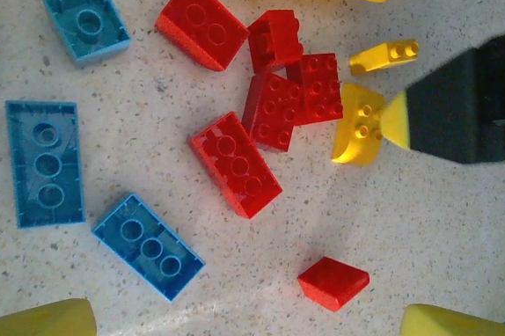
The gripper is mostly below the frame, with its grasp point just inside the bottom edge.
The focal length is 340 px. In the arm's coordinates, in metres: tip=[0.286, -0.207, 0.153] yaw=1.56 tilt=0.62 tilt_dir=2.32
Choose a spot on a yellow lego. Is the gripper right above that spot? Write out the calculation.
Yellow lego: pixel (358, 133)
Going straight down, the gripper lands at: (153, 241)
Offset right in the picture ~ 0.153 m
Offset up in the picture ~ 0.071 m
Picture right, in the arm's axes = (cos(yaw), sin(yaw)) = (cos(1.56), sin(1.56)) = (0.011, 1.000)
Picture up, in the arm's axes = (-sin(yaw), cos(yaw)) = (-1.000, 0.011)
Move = offset right * picture right + offset up * picture up = 0.153 * (0.011, 1.000) + 0.071 * (-1.000, 0.011) = (-0.069, 0.154) m
Goal = tip + move = (0.286, -0.207) + (-0.069, 0.154) = (0.217, -0.053) m
Length of the move = sqrt((-0.069)**2 + 0.154**2) = 0.169 m
Lined up (within 0.02 m)? 0.169 >= 0.02, so no
